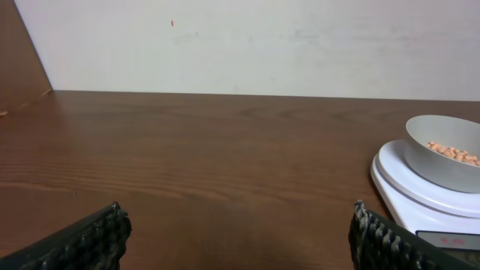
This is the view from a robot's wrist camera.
The bowl @ x=452, y=131 lies roughly 377 mm from the fingertips.
The approach depth from the fingertips to the scale @ x=436, y=211 is about 135 mm.
The lateral correction needed for the scale @ x=436, y=211 is to the right.
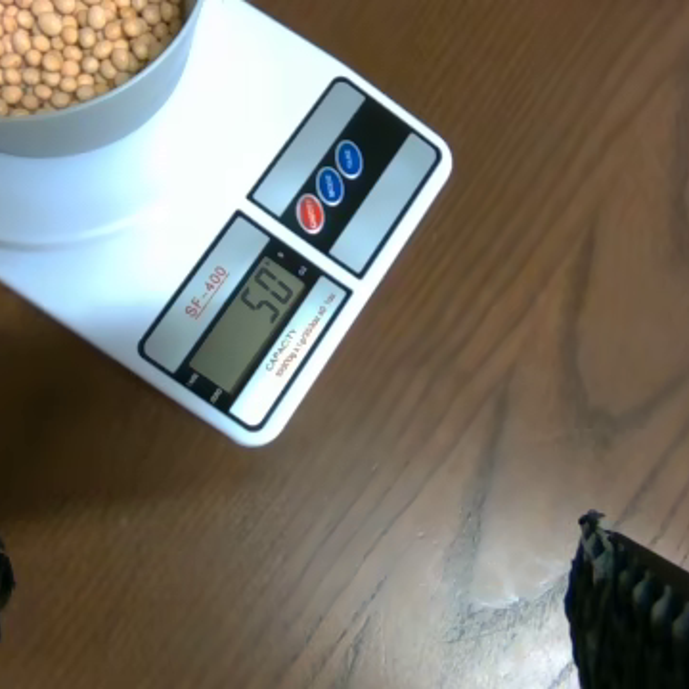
The display @ x=261, y=307 lies roughly 150 mm from the fingertips.
The approach depth from the fingertips to the scale @ x=201, y=240 is about 159 mm.
The lateral correction needed for the scale @ x=201, y=240 is to the left.
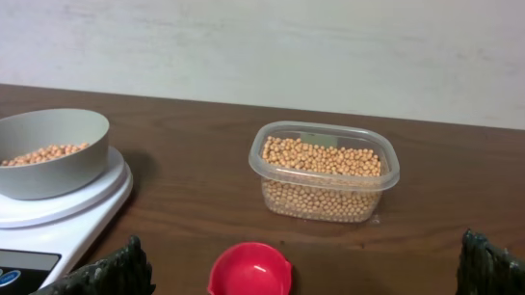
The scoop @ x=249, y=283 lies roughly 186 mm from the fingertips.
The approach depth from the fingertips to the scale @ x=46, y=228 is about 158 mm.
The lateral correction needed for the bowl @ x=27, y=131 is to the left.
